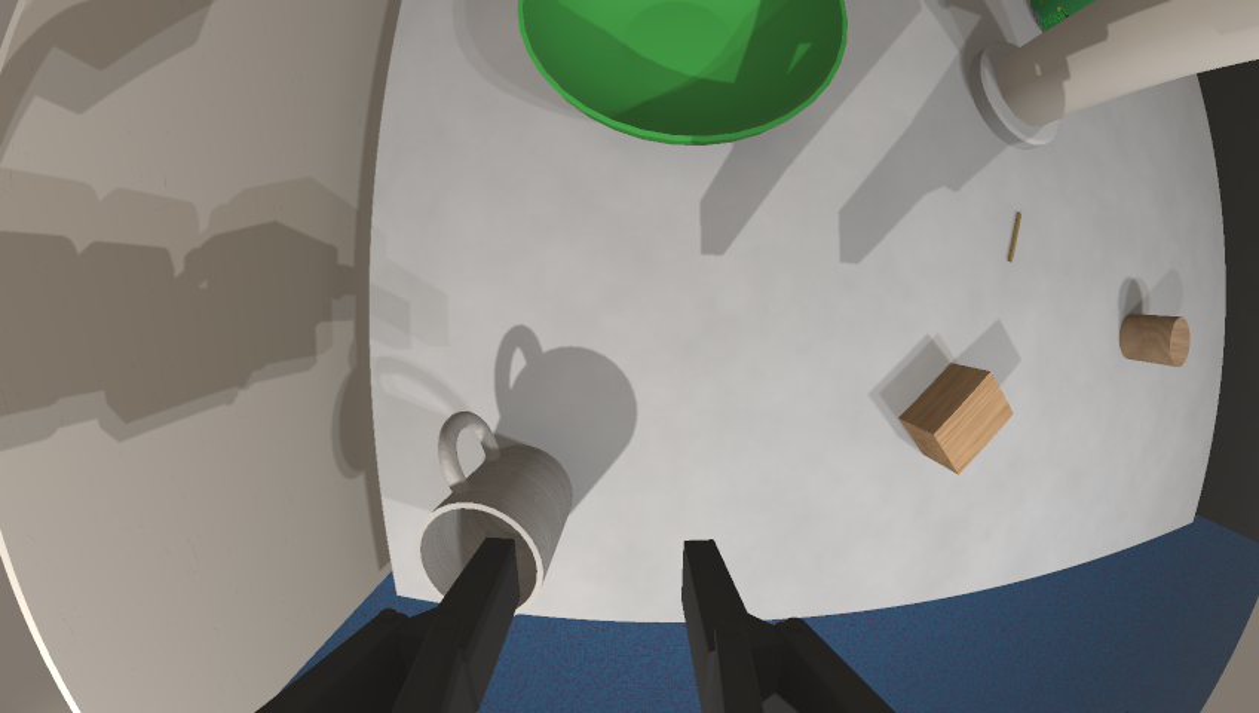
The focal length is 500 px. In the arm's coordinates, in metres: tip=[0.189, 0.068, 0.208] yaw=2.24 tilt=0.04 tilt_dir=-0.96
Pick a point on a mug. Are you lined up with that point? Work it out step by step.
Mug: at (504, 492)
Where the gripper would land: (623, 437)
Error right in the image ≈ -0.057 m
Error up in the image ≈ -0.008 m
Image right, in the arm's axes = (cos(yaw), sin(yaw)) = (cos(2.24), sin(2.24)) = (-0.620, 0.784)
Image up, in the arm's axes = (-sin(yaw), cos(yaw)) = (-0.784, -0.620)
Move = error right * image right + error up * image up = -0.057 * (-0.620, 0.784) + (-0.008) * (-0.784, -0.620) = (0.042, -0.040) m
Goal = tip + move = (0.189, 0.068) + (0.042, -0.040) = (0.231, 0.028) m
Length of the move = sqrt(0.042^2 + (-0.040)^2) = 0.058 m
Lined up (within 0.02 m)? 0.058 >= 0.02, so no
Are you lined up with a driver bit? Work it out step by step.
Driver bit: at (1014, 236)
Where the gripper would land: (623, 437)
Error right in the image ≈ 0.297 m
Error up in the image ≈ 0.143 m
Image right, in the arm's axes = (cos(yaw), sin(yaw)) = (cos(2.24), sin(2.24)) = (-0.620, 0.784)
Image up, in the arm's axes = (-sin(yaw), cos(yaw)) = (-0.784, -0.620)
Move = error right * image right + error up * image up = 0.297 * (-0.620, 0.784) + 0.143 * (-0.784, -0.620) = (-0.296, 0.144) m
Goal = tip + move = (0.189, 0.068) + (-0.296, 0.144) = (-0.107, 0.212) m
Length of the move = sqrt((-0.296)^2 + 0.144^2) = 0.329 m
Lined up (within 0.02 m)? 0.329 >= 0.02, so no
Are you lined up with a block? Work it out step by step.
Block: at (956, 416)
Where the gripper would land: (623, 437)
Error right in the image ≈ 0.209 m
Error up in the image ≈ 0.019 m
Image right, in the arm's axes = (cos(yaw), sin(yaw)) = (cos(2.24), sin(2.24)) = (-0.620, 0.784)
Image up, in the arm's axes = (-sin(yaw), cos(yaw)) = (-0.784, -0.620)
Move = error right * image right + error up * image up = 0.209 * (-0.620, 0.784) + 0.019 * (-0.784, -0.620) = (-0.144, 0.152) m
Goal = tip + move = (0.189, 0.068) + (-0.144, 0.152) = (0.045, 0.220) m
Length of the move = sqrt((-0.144)^2 + 0.152^2) = 0.209 m
Lined up (within 0.02 m)? 0.209 >= 0.02, so no
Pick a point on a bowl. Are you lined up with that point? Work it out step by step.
Bowl: at (686, 61)
Where the gripper would land: (623, 437)
Error right in the image ≈ 0.044 m
Error up in the image ≈ 0.249 m
Image right, in the arm's axes = (cos(yaw), sin(yaw)) = (cos(2.24), sin(2.24)) = (-0.620, 0.784)
Image up, in the arm's axes = (-sin(yaw), cos(yaw)) = (-0.784, -0.620)
Move = error right * image right + error up * image up = 0.044 * (-0.620, 0.784) + 0.249 * (-0.784, -0.620) = (-0.222, -0.120) m
Goal = tip + move = (0.189, 0.068) + (-0.222, -0.120) = (-0.033, -0.052) m
Length of the move = sqrt((-0.222)^2 + (-0.120)^2) = 0.252 m
Lined up (within 0.02 m)? 0.252 >= 0.02, so no
